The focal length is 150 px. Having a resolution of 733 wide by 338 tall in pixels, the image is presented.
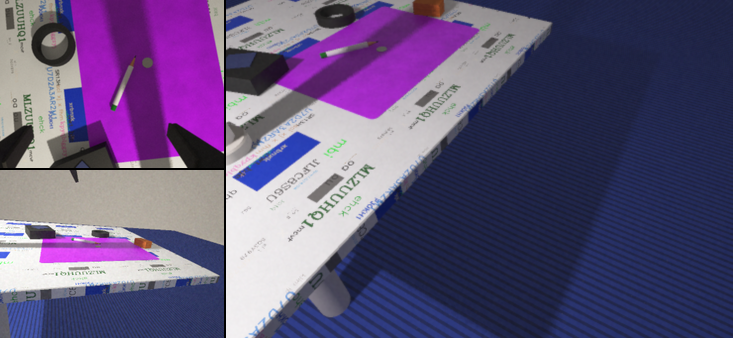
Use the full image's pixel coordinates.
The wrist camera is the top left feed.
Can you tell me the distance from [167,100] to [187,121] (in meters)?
0.063

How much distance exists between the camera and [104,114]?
0.358 metres

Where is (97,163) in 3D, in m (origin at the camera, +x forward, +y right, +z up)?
(0.315, -0.031, -0.167)

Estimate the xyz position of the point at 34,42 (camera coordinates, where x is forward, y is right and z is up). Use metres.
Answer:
(0.344, -0.183, 0.099)

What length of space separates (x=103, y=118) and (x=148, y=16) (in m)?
0.269

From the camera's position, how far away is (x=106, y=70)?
1.193 ft

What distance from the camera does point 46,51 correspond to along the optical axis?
0.367 metres

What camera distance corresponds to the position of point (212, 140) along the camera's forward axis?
0.355 m

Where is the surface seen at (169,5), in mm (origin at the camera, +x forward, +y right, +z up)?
(373, 138, 188)

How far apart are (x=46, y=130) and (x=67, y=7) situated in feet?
1.021

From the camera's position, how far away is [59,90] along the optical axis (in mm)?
361

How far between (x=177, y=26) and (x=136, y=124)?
0.823ft

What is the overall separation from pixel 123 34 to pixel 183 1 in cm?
16.2

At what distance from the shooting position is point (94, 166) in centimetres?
31.5

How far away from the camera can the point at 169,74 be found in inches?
14.32

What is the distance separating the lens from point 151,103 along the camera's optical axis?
0.360 m

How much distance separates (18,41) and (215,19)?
1.584ft

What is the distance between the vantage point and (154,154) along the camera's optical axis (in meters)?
0.353
